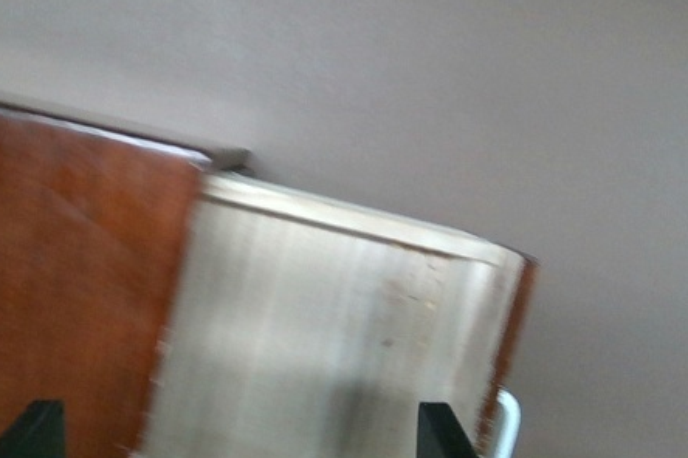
Advance the TCP 30 centimetres along its approach direction: would it remain short of the tray located at column 321, row 339?
no
For the next grasp on the tray located at column 321, row 339, shift left or shift right?
right
